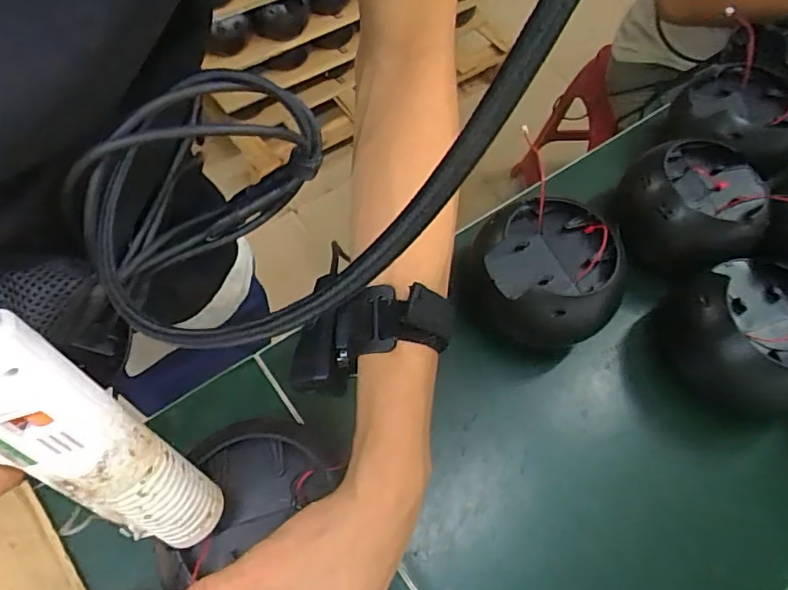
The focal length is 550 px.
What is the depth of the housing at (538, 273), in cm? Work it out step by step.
Edges: (469, 271), (626, 271)
Real size: about 13.9 cm
Size in the image = 626 - 469 = 157 px
Depth = focal length * real size / size in the image = 550 * 13.9 / 157 = 48.7 cm
